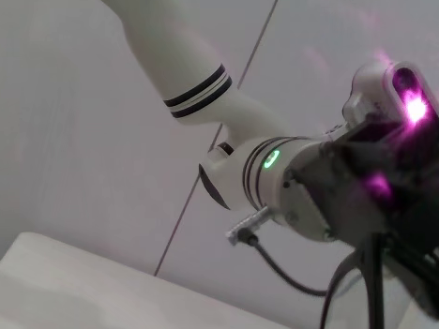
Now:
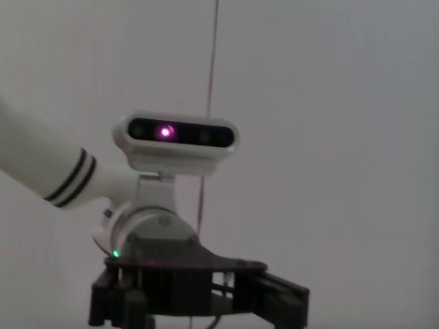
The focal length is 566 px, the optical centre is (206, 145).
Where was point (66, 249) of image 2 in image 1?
[63, 153]
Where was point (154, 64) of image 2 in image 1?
[209, 2]
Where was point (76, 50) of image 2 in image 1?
out of view
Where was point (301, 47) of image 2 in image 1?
[354, 36]
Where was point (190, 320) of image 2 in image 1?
[159, 259]
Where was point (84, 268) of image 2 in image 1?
[75, 177]
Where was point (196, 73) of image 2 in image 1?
[246, 26]
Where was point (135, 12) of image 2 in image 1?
out of view
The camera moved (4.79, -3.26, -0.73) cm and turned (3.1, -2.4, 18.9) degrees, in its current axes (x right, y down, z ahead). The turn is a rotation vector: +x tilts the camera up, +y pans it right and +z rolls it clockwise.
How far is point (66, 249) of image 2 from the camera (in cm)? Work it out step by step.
In image 1: (63, 153)
Lens distortion: small
With the camera's turn undone = (63, 153) rotated by (-3.1, 2.4, -18.9) degrees = (102, 225)
Shift in x = 102 - 66 = 36 px
Pixels from centre = 102 - 206 = -104 px
Depth = (focal length * move right - pixels from centre * move ahead) / shift = (566 * 4.79 - (-104) * (-0.73)) / 36 = (2711.14 - 75.92) / 36 = 2635.22 / 36 = 73.2 cm
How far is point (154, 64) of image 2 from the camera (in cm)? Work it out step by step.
In image 1: (209, 2)
Lens distortion: small
With the camera's turn undone = (209, 2) rotated by (-3.1, 2.4, -18.9) degrees = (191, 36)
Shift in x = 191 - 154 = 37 px
Pixels from centre = 191 - 206 = -15 px
Depth = (focal length * move right - pixels from centre * move ahead) / shift = (566 * 4.79 - (-15) * (-0.73)) / 37 = (2711.14 - 10.95) / 37 = 2700.19 / 37 = 73.0 cm
